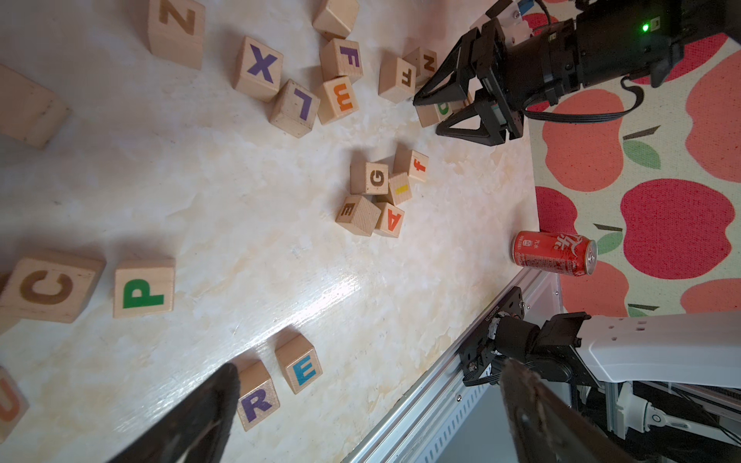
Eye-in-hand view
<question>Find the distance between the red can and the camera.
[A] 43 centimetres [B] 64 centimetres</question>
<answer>A</answer>
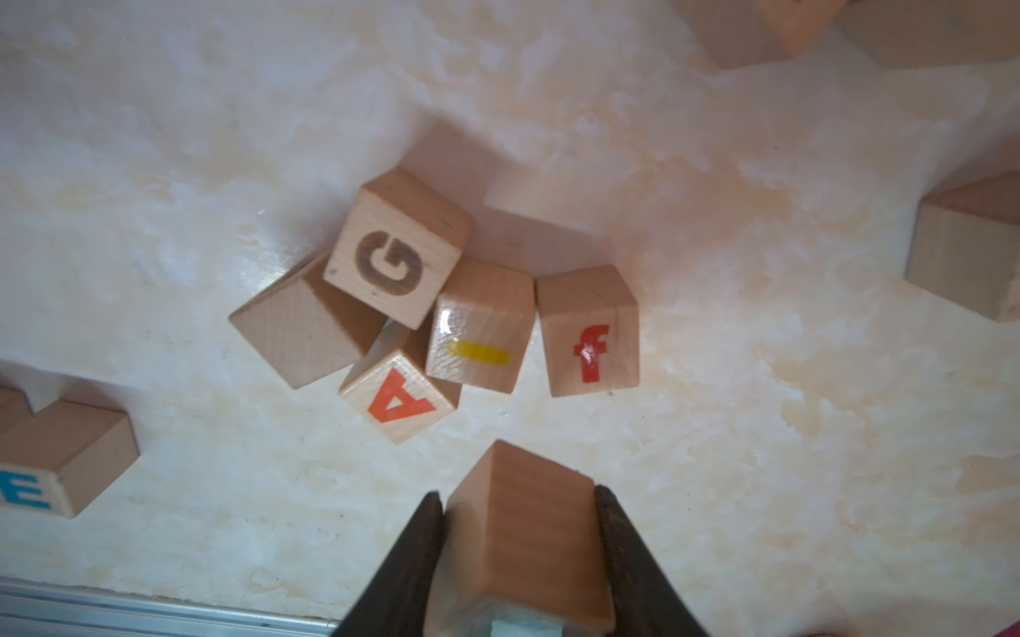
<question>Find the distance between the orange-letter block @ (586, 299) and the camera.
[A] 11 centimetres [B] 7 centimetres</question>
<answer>A</answer>
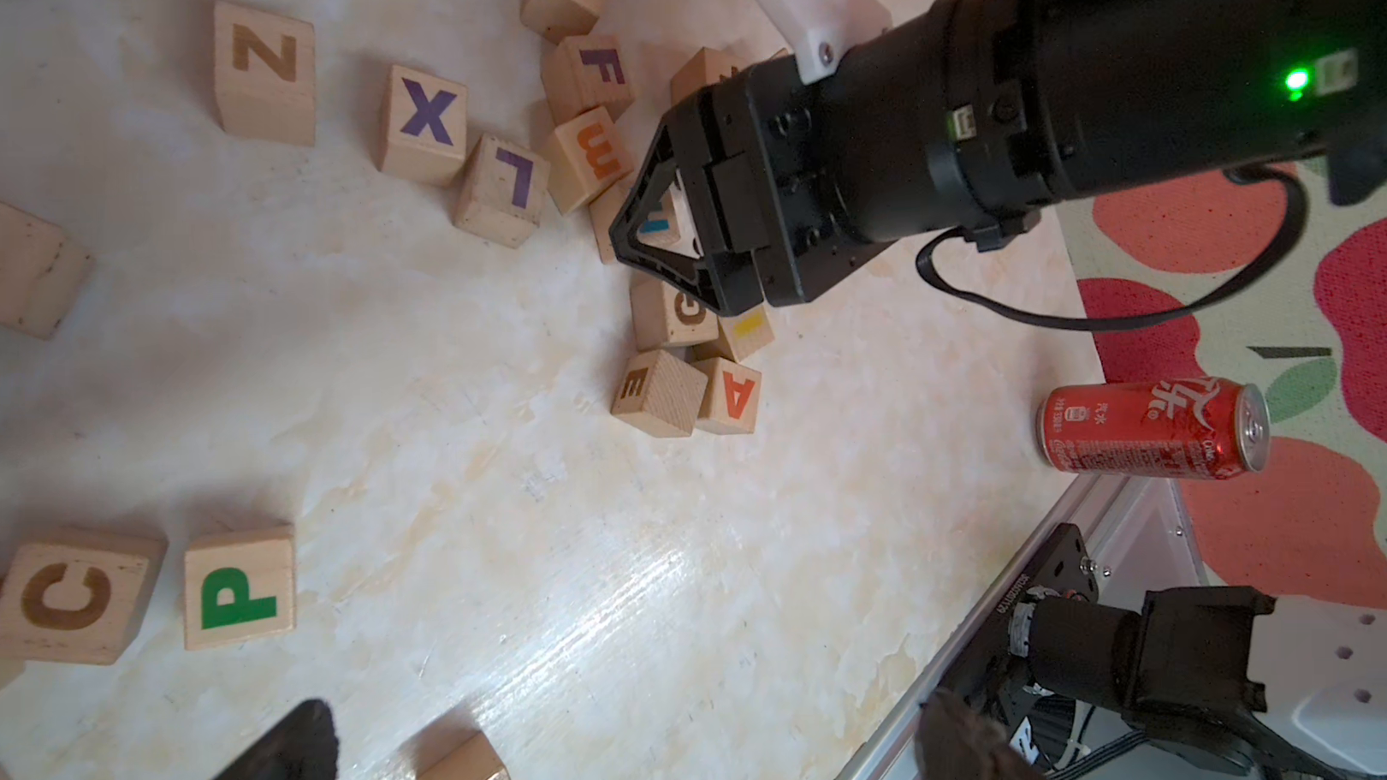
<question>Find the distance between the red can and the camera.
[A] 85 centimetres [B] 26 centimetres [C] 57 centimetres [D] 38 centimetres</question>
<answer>D</answer>
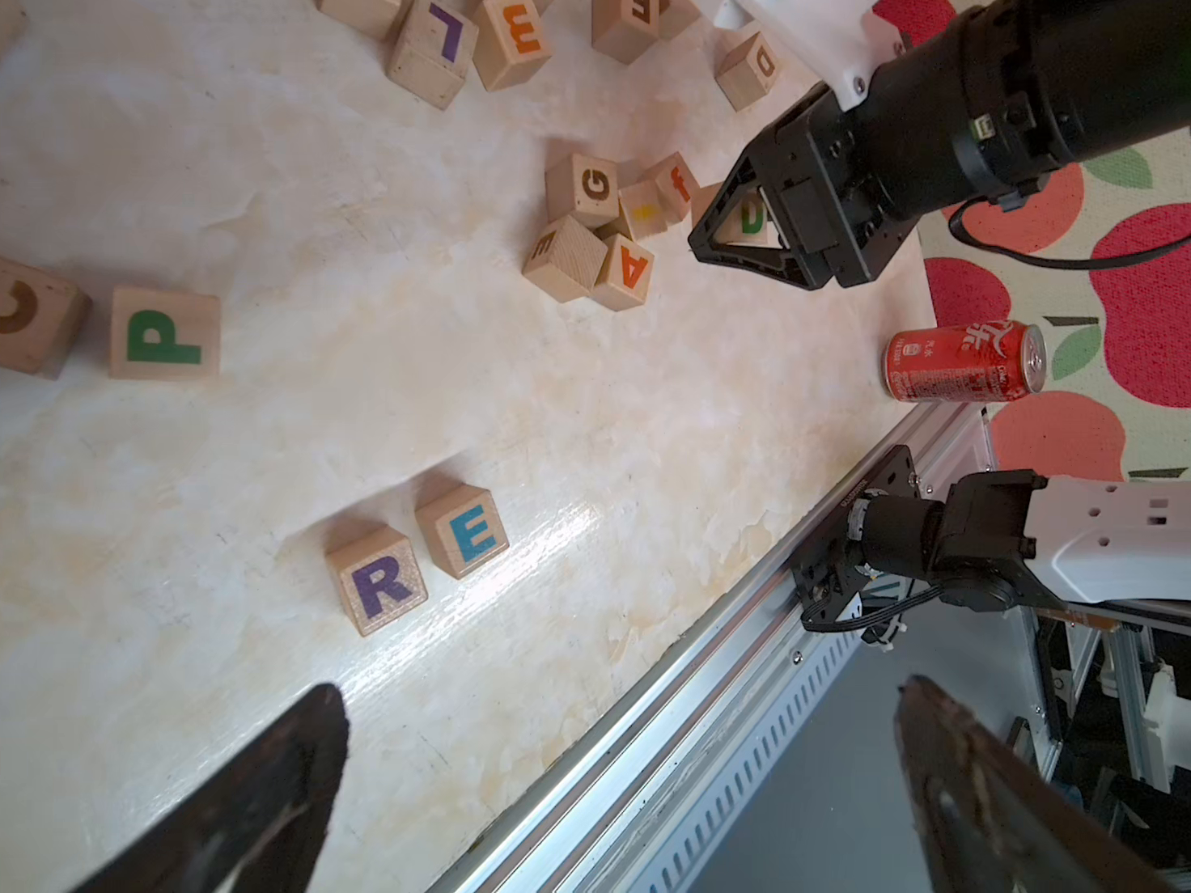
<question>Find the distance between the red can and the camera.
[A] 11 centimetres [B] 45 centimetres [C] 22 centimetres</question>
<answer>B</answer>
